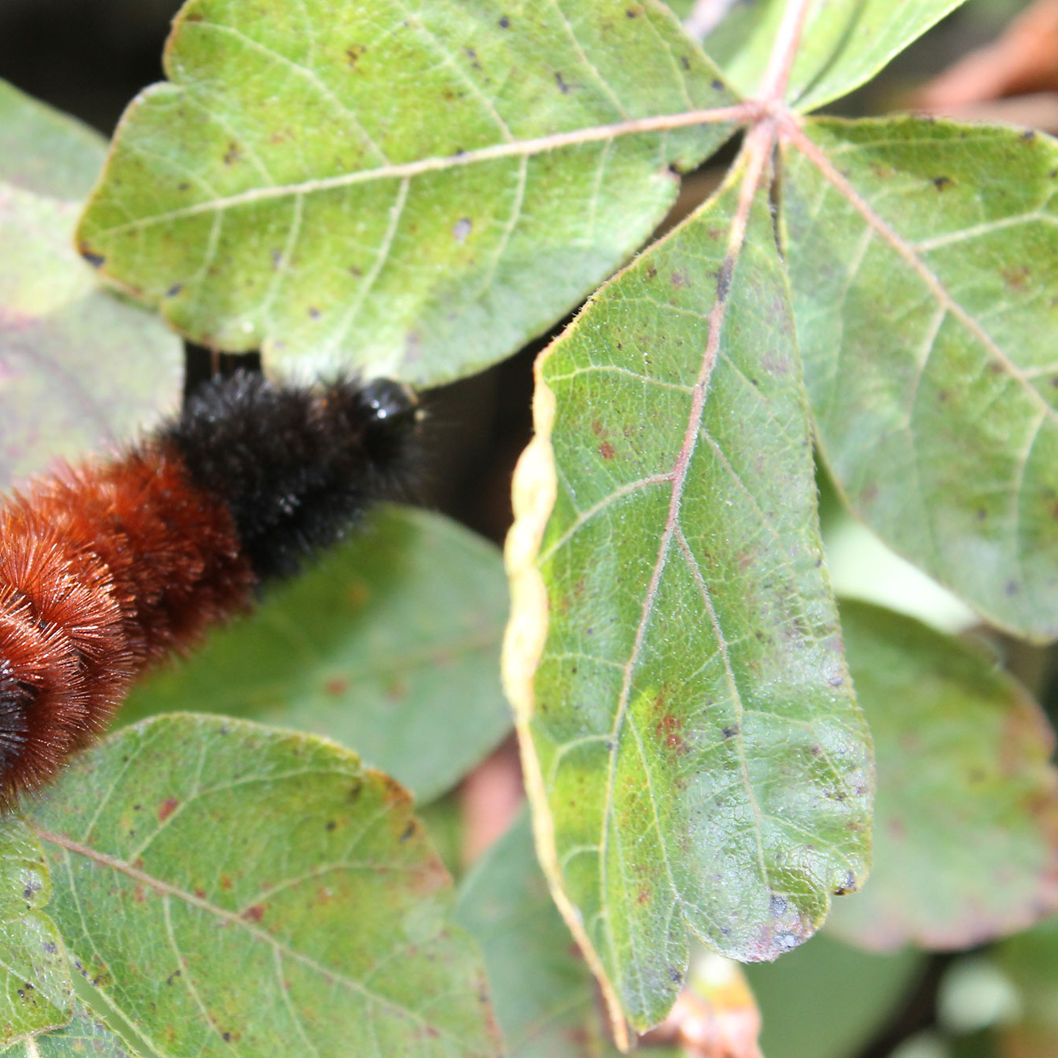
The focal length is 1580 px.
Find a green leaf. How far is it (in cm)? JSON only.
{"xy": [682, 621], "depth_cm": 8.5}
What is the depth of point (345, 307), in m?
0.108
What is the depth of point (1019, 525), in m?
0.108
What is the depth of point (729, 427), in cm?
8.9
